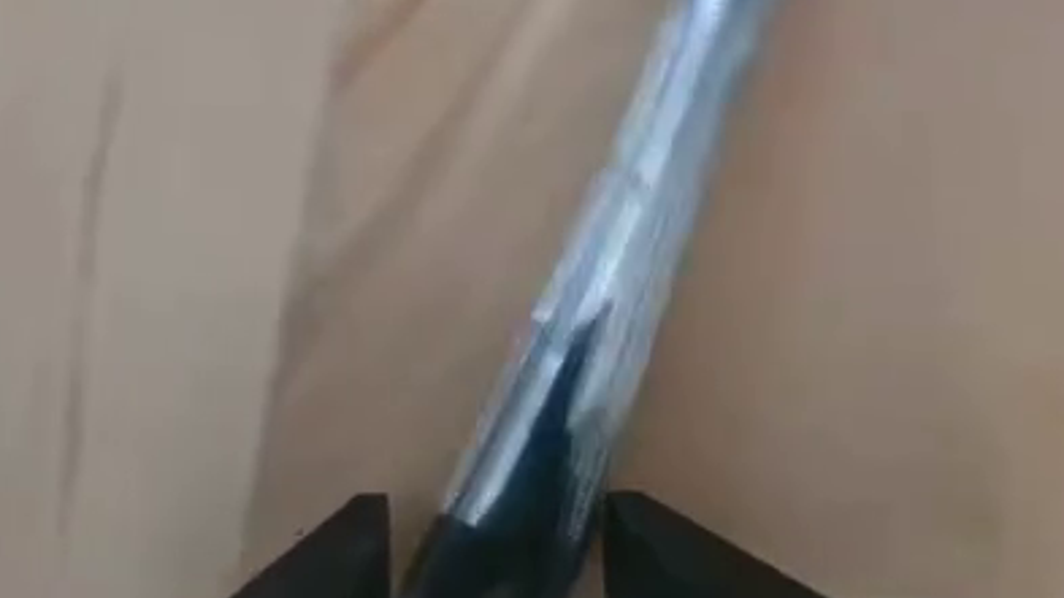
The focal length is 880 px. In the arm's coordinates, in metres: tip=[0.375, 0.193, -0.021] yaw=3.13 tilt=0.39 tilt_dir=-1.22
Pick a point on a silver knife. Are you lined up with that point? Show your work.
Silver knife: at (575, 401)
Spot straight below the gripper: (510, 528)
Error right in the picture ~ 0.008 m
Error up in the picture ~ 0.016 m
Picture right, in the arm's axes = (cos(yaw), sin(yaw)) = (cos(3.13), sin(3.13)) = (-1.000, 0.012)
Picture up, in the arm's axes = (-sin(yaw), cos(yaw)) = (-0.012, -1.000)
Move = error right * picture right + error up * picture up = 0.008 * (-1.000, 0.012) + 0.016 * (-0.012, -1.000) = (-0.008, -0.016) m
Goal = tip + move = (0.375, 0.193) + (-0.008, -0.016) = (0.367, 0.177) m
Distance to move = sqrt((-0.008)**2 + (-0.016)**2) = 0.018 m
Lined up (within 0.02 m)? 0.018 < 0.02, so yes
